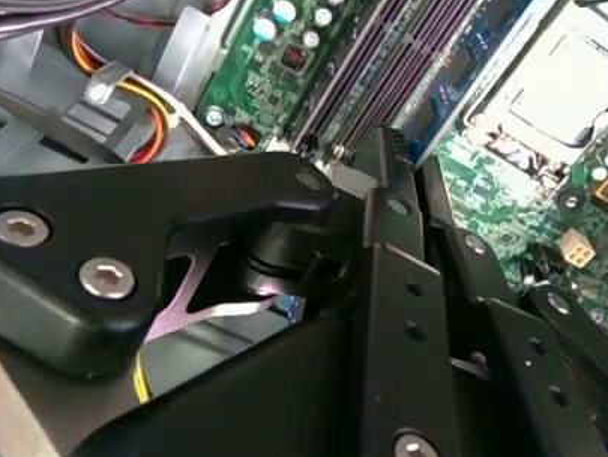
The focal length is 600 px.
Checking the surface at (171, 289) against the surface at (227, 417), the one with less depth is the surface at (227, 417).
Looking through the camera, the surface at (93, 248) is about 78 millimeters away.
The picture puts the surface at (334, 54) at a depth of 216 millimeters.
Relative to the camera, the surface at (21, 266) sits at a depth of 71 millimeters.
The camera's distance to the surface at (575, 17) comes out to 202 millimeters.
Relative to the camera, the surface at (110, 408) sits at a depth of 72 millimeters.
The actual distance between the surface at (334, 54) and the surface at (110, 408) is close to 170 millimeters.
